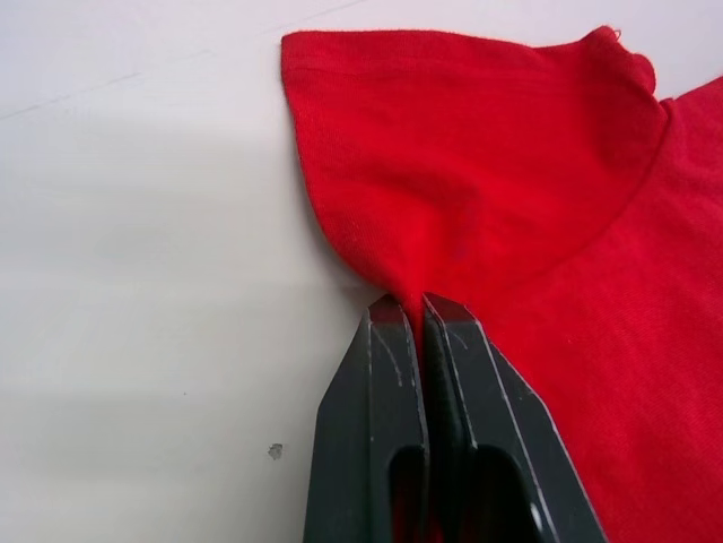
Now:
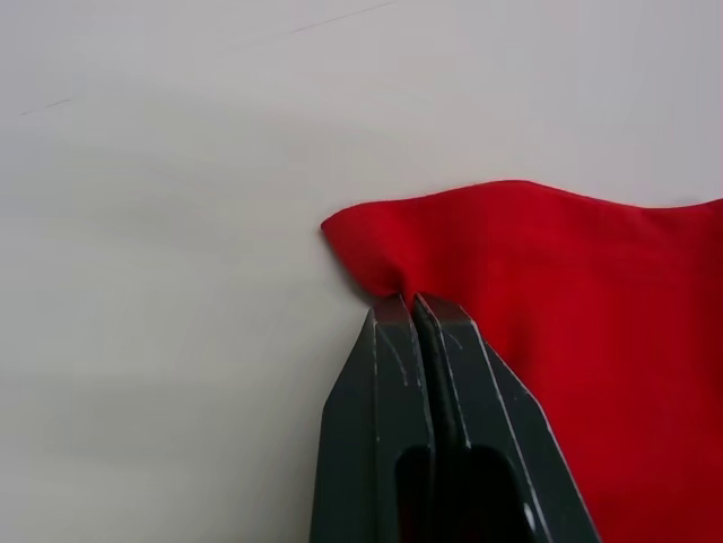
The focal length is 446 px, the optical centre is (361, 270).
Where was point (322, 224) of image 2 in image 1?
moved
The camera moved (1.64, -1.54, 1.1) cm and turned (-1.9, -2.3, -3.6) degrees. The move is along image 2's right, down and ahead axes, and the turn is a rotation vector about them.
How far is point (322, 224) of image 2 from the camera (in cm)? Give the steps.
In image 1: it moved, so can't triangulate
Depth by eye ≈ 11.4 cm
